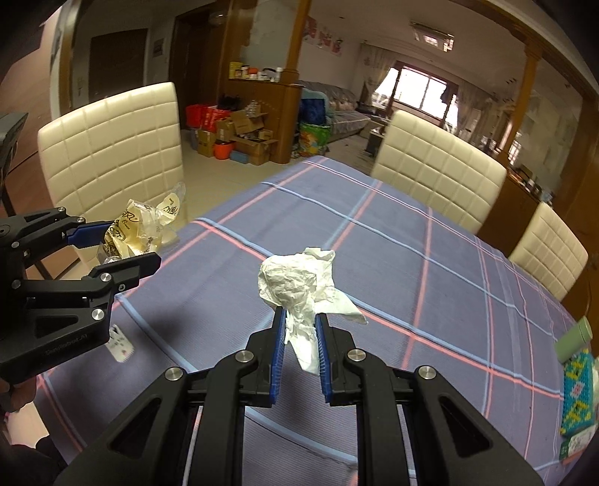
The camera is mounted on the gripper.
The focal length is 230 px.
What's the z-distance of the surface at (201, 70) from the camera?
193.6 cm

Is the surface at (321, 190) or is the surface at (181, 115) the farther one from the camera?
the surface at (181, 115)

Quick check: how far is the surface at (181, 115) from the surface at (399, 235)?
374.0 cm

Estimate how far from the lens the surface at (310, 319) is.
11.2 cm

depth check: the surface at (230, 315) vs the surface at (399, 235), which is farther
the surface at (399, 235)

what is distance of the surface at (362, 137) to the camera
395.6 cm

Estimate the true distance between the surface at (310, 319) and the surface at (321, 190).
38.2 cm

